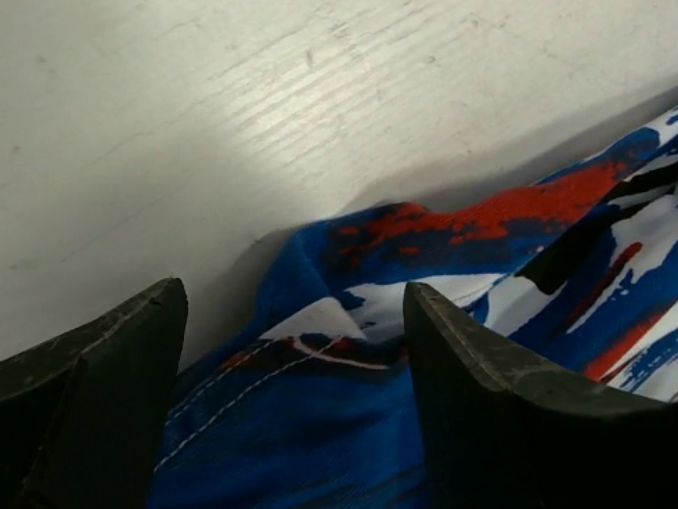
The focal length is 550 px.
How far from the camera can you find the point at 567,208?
186 millimetres

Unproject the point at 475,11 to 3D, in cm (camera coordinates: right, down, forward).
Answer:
(4.3, -7.7, 17.2)

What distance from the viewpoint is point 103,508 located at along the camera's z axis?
0.095 meters

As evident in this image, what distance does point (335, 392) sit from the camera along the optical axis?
160mm

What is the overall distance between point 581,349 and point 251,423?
0.126 meters

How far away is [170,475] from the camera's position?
150 mm

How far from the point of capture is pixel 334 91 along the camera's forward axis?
0.159 meters

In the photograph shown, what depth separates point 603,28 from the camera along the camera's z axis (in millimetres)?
202

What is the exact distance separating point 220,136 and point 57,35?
4.7cm

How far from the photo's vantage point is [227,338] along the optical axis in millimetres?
177

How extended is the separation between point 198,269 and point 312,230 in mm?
37

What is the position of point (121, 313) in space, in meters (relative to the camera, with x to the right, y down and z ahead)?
(-0.047, 0.013, 0.114)

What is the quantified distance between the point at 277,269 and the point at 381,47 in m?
0.074

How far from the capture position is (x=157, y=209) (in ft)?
0.485

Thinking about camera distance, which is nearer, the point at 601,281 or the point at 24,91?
the point at 24,91

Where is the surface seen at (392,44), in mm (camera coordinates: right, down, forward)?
(16, -63, 162)

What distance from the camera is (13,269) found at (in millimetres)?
135

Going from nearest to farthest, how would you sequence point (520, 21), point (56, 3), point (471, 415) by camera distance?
point (471, 415), point (56, 3), point (520, 21)

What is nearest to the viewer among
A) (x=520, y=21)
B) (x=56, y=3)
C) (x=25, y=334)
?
(x=56, y=3)

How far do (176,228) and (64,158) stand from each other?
0.116ft

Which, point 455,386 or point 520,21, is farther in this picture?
point 520,21

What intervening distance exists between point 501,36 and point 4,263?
0.165m

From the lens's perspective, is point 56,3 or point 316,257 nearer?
point 56,3
